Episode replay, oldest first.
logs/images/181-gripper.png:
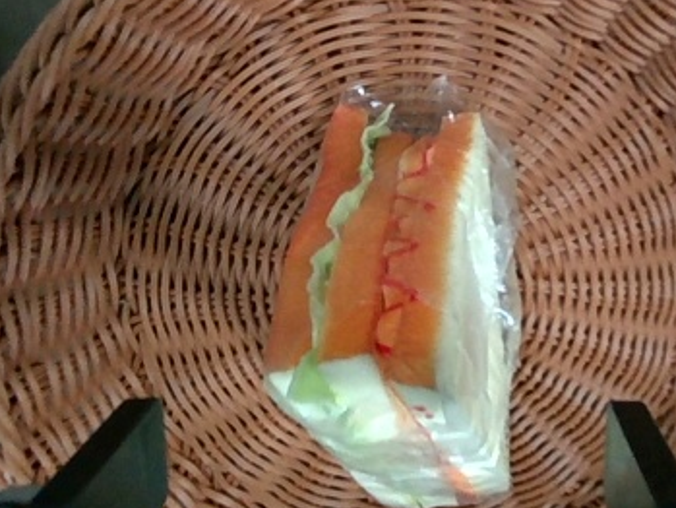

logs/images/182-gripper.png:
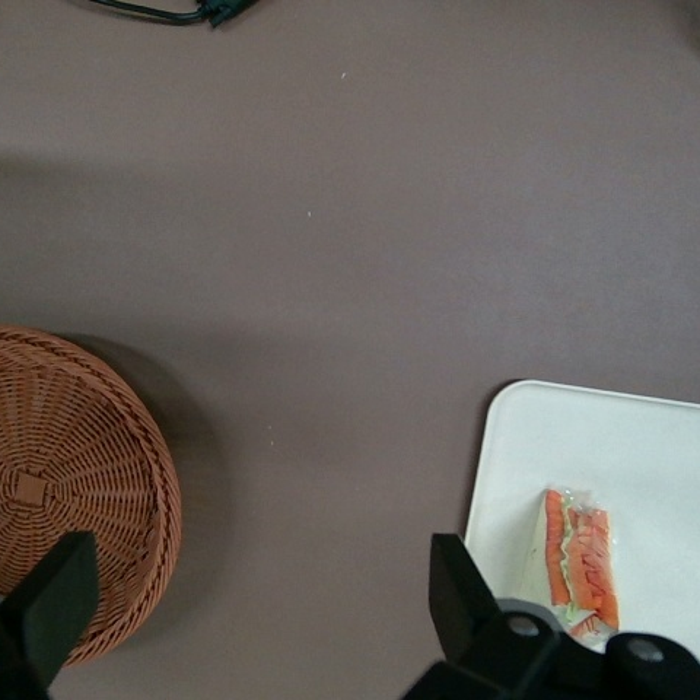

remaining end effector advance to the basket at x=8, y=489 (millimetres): 324
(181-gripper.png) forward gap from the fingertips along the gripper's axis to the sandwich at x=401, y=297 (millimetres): 14
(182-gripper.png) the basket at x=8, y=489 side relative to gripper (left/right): left
